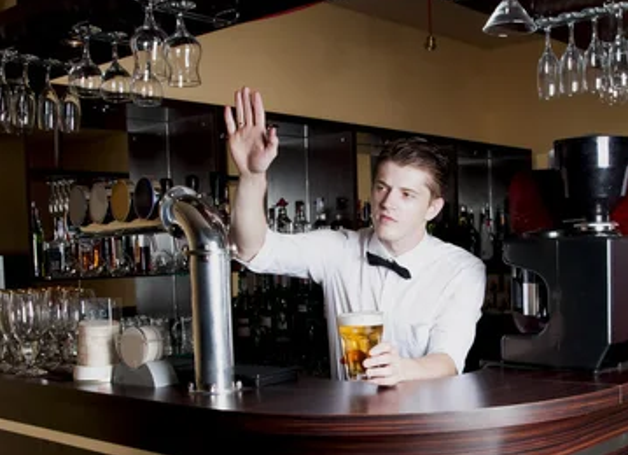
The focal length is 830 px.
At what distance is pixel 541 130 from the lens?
5913 millimetres

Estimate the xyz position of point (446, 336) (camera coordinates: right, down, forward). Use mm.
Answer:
(393, 322, 2403)

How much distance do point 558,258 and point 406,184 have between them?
636 millimetres

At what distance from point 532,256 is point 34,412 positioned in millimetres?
1470

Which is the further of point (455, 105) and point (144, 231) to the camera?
point (455, 105)

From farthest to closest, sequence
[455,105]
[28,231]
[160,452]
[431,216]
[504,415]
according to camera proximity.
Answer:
[455,105] > [28,231] > [431,216] > [160,452] > [504,415]

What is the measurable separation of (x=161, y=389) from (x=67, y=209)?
4.86ft

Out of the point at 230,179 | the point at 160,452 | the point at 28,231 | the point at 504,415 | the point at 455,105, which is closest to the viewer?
the point at 504,415

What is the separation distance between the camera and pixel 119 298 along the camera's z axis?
3682mm

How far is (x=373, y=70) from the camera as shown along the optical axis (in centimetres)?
531

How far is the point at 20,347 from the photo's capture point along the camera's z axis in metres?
2.66

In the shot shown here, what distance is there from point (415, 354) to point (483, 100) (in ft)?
12.9

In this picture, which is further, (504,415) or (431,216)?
(431,216)

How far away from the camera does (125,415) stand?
207 cm

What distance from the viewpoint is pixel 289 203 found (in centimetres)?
447

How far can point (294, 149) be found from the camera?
14.8 feet

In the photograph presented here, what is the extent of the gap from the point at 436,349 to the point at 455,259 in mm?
405

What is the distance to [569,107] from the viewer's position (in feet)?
18.7

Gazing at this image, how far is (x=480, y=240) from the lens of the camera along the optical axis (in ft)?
18.7

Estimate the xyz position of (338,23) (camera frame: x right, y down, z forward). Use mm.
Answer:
(153, -1232, 5107)

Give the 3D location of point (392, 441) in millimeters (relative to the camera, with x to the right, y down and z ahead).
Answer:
(160, 436, 1649)

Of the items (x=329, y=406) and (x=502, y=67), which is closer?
(x=329, y=406)

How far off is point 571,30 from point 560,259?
897 mm
